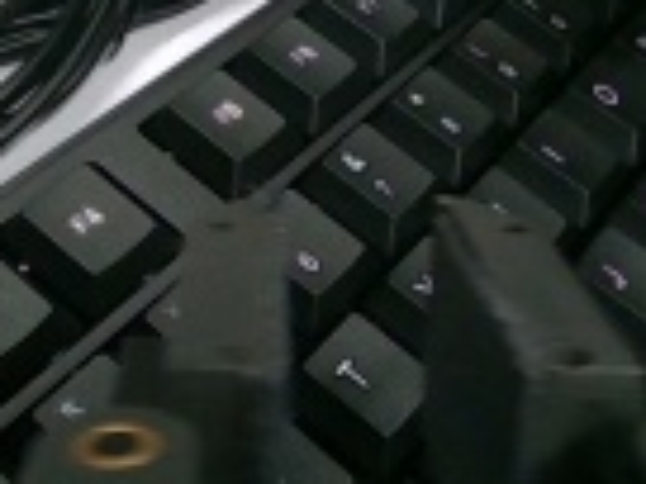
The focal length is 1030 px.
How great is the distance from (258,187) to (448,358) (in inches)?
2.62

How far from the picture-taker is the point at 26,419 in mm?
122

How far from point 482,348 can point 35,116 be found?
10.3 cm

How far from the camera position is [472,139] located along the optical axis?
16.5 centimetres

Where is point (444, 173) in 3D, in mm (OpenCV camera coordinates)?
(19, -11, 162)

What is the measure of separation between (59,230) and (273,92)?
4.5 cm

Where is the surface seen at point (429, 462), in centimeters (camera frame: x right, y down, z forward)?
(1.3, 2.8, 13.3)

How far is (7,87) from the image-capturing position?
0.526 feet

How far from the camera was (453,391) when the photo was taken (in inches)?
3.63

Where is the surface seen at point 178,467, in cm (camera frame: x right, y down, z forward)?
(-1.0, 1.5, 6.8)

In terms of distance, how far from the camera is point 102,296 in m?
0.133

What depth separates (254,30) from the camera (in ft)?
0.558

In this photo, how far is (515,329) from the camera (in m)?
0.078

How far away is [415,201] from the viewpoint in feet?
0.506

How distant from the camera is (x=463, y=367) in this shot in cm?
8.9

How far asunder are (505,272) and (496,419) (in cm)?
1.3

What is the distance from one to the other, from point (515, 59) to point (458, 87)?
0.046ft
